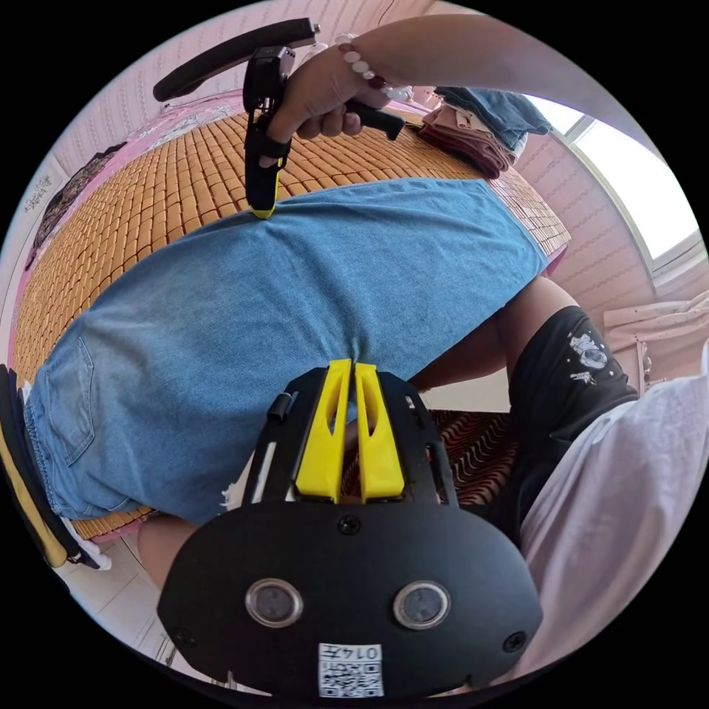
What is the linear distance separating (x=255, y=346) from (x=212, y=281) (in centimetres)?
9.1

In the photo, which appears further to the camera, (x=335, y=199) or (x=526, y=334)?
(x=526, y=334)

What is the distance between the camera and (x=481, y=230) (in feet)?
0.947

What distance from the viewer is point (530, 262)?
0.329 metres

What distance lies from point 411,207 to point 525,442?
0.384 metres

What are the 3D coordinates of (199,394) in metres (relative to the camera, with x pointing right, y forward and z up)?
(-0.136, 0.148, -0.028)

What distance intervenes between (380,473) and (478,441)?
348mm

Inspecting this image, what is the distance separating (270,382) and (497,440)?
35.3 centimetres

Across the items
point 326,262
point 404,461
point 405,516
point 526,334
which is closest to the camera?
point 405,516

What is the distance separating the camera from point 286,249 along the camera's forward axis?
200mm

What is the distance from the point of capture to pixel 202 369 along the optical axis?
0.155m

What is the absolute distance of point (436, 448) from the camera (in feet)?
0.238

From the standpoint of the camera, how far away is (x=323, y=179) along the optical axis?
0.250m

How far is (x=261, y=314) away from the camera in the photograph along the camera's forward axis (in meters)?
0.181

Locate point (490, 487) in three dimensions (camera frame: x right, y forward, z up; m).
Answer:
(0.184, 0.222, -0.174)

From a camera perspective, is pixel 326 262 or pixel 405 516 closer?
pixel 405 516

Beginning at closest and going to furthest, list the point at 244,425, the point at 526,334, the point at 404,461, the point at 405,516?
the point at 405,516 < the point at 404,461 < the point at 244,425 < the point at 526,334

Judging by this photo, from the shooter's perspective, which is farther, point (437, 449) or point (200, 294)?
point (200, 294)

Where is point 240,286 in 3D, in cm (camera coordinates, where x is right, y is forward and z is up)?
(-11.7, 18.2, 7.5)

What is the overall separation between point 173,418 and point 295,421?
14.7cm

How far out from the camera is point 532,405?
233 mm

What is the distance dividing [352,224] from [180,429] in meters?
0.285

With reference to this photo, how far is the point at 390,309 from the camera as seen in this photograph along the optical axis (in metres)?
0.210
